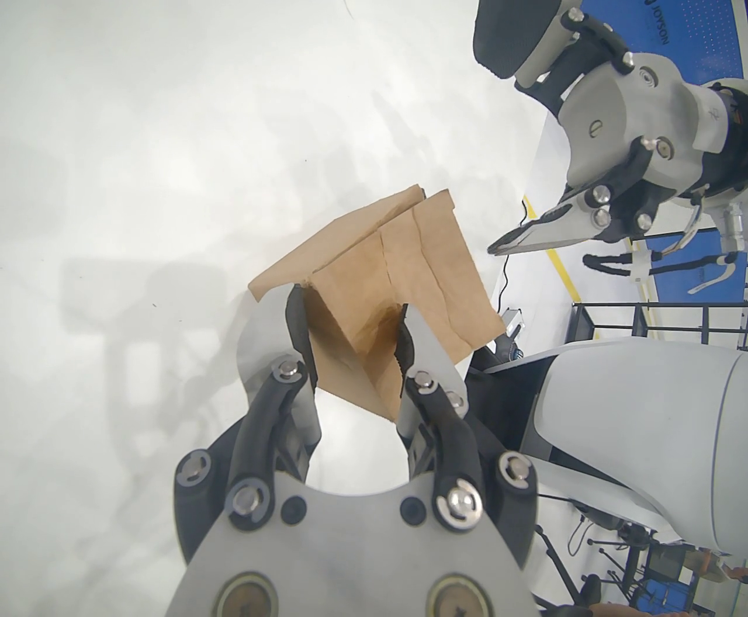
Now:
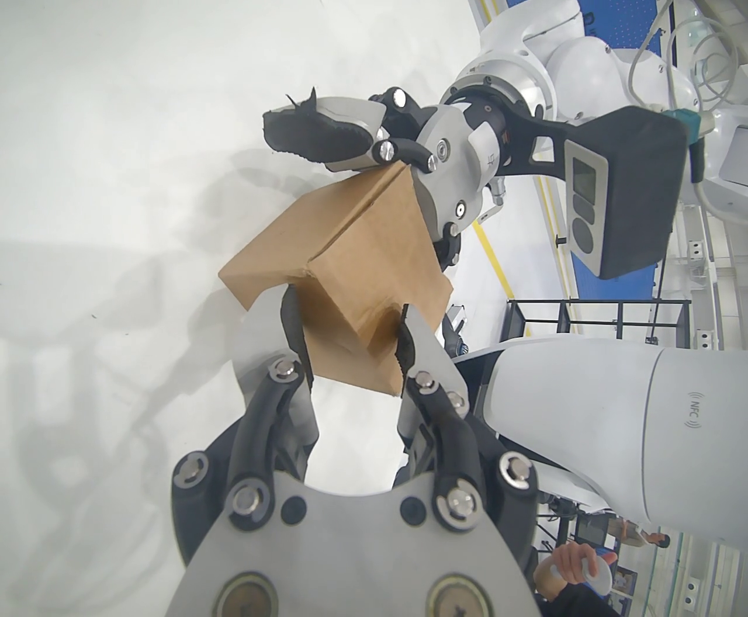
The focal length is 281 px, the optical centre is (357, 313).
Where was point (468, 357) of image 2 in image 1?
[519, 362]
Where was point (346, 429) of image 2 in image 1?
[378, 423]
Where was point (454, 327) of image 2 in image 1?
[510, 332]
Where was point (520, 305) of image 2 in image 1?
[588, 309]
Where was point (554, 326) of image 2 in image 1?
[628, 332]
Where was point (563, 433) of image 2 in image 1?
[624, 446]
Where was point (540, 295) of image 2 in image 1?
[612, 298]
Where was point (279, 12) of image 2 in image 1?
[311, 30]
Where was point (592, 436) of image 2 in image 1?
[656, 451]
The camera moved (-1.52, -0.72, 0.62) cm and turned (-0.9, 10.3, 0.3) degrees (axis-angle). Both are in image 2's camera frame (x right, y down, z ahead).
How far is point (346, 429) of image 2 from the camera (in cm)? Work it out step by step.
In image 1: (378, 423)
Lens distortion: small
Corrected for the turn = (378, 423) rotated by (0.9, -10.3, -0.3) degrees = (328, 418)
Disparity in x = 328 - 346 = -18 px
Pixels from centre = 328 - 357 = -29 px
Depth = (focal length · move right - pixels from centre · move ahead) / disparity = (281 · (-1.52) - (-29) · 0.62) / (-18) = (-427.12 - (-17.98)) / (-18) = -409.14 / (-18) = 22.7 cm
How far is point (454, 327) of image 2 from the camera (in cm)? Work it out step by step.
In image 1: (510, 332)
Lens distortion: small
Corrected for the turn = (510, 332) rotated by (0.9, -10.3, -0.3) degrees = (450, 326)
Disparity in x = 450 - 454 = -4 px, too small to triangulate
Estimated depth ≈ 149.1 cm
